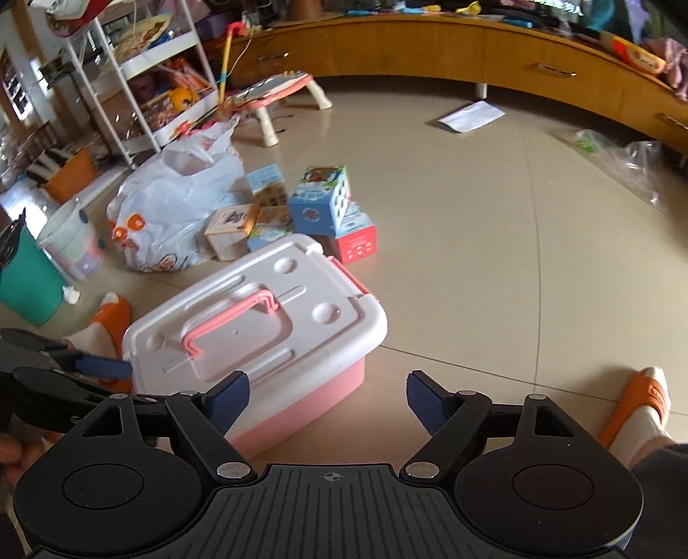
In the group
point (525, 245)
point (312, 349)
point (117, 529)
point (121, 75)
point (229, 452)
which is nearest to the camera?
point (117, 529)

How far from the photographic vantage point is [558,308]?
1.435ft

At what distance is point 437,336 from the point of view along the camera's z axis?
18.00 inches

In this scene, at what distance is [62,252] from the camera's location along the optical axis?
24.92 inches

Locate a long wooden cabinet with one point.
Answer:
(516, 47)

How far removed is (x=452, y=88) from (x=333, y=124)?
566 mm

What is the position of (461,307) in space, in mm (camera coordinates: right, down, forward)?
(211, 11, 477)

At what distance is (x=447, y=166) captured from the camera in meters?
0.696

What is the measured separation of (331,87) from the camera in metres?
1.172

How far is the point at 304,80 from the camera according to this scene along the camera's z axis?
898 mm

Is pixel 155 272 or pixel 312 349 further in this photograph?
pixel 155 272

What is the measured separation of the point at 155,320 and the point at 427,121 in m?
0.923

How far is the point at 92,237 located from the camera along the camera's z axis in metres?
0.703

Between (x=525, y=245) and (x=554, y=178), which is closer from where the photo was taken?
(x=525, y=245)

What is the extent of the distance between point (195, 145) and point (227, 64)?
681mm

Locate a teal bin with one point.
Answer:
(26, 284)

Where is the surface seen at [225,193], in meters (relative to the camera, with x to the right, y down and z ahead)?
(-0.225, -0.238, 0.663)

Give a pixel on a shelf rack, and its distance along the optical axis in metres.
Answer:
(142, 86), 1.042 metres

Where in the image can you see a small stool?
(275, 95)

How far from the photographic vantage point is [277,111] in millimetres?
1088

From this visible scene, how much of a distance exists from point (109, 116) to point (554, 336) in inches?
59.35
